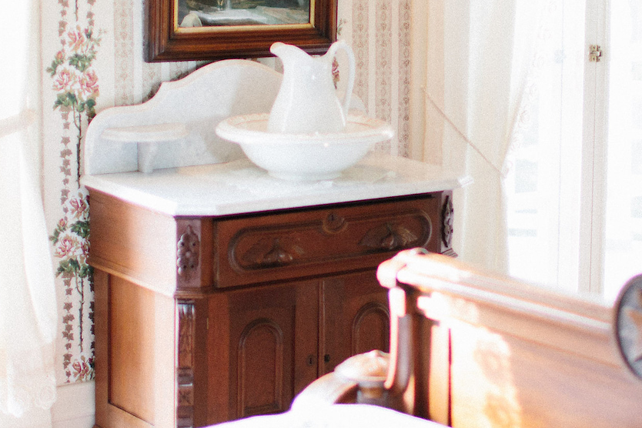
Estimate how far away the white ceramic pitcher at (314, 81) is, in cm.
357.0
